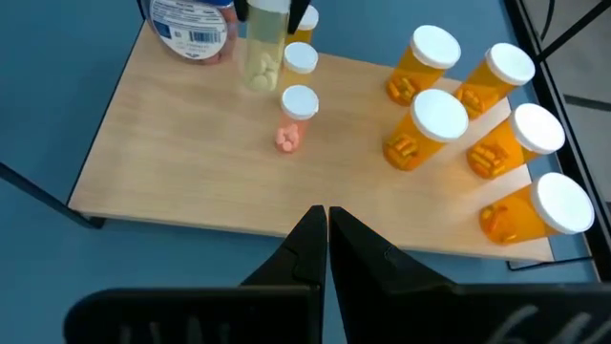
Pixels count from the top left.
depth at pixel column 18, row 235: 242 mm
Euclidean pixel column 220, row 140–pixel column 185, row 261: 104 mm
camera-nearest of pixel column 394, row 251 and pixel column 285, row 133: pixel column 394, row 251
